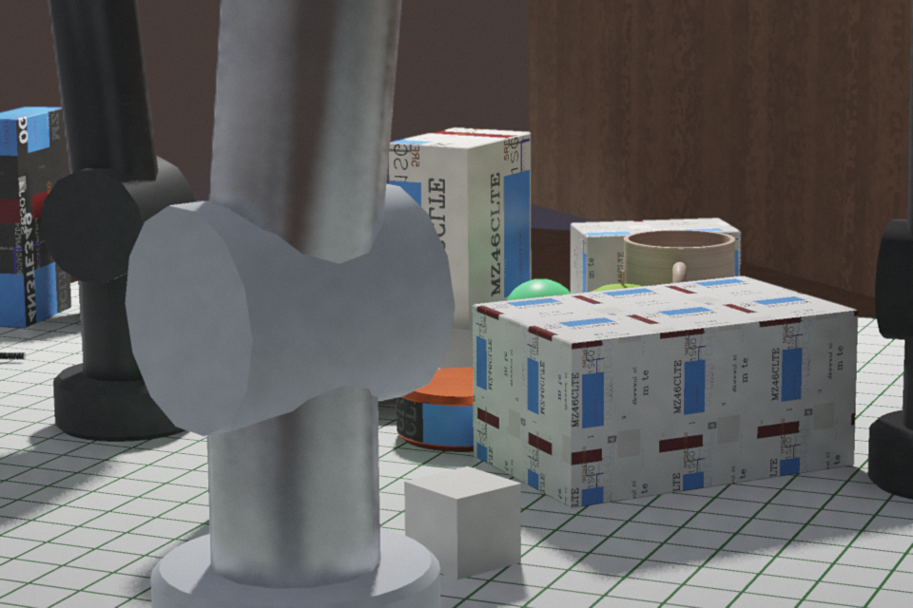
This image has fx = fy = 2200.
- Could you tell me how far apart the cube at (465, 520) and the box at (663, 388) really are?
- 0.19 meters
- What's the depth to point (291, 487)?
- 0.98 meters
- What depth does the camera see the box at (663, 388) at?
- 1.24 meters
